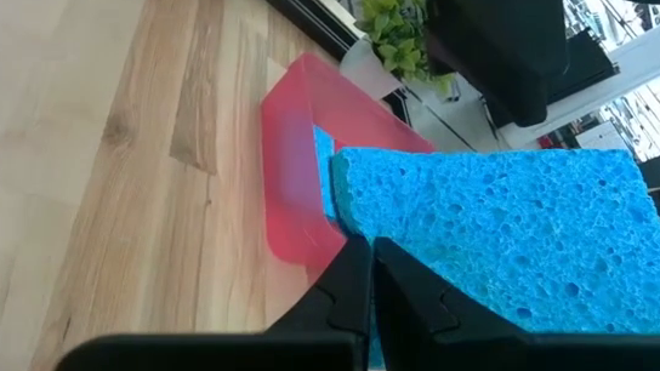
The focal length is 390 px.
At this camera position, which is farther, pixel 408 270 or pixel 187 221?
pixel 187 221

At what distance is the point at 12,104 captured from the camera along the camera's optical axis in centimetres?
22.5

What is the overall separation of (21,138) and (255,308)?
0.583 ft

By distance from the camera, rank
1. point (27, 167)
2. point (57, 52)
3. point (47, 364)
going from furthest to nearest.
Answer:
point (57, 52), point (27, 167), point (47, 364)

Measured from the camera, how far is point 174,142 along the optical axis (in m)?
0.299

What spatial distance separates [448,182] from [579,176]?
4.1cm

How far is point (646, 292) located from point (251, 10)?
1.593ft

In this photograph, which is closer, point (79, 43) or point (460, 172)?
point (460, 172)

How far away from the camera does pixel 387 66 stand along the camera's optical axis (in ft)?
1.565

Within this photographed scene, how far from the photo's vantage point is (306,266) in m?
0.338

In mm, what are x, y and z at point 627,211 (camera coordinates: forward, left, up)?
(115, -88, -8)

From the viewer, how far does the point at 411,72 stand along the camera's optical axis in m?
0.486

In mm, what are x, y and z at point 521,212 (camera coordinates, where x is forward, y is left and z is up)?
(111, -54, -8)

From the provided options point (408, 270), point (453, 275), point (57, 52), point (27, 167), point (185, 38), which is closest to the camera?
point (408, 270)

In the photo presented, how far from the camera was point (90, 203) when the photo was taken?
0.758 feet

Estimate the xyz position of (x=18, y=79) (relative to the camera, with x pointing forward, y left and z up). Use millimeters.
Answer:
(234, 186, 63)

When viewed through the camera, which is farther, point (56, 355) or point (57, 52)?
point (57, 52)

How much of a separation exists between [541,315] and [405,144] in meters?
0.417

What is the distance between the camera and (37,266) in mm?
197

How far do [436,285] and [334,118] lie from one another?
381mm

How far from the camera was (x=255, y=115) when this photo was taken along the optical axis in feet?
1.278

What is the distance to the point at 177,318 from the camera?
238 millimetres

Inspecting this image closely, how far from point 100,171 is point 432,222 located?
0.721ft
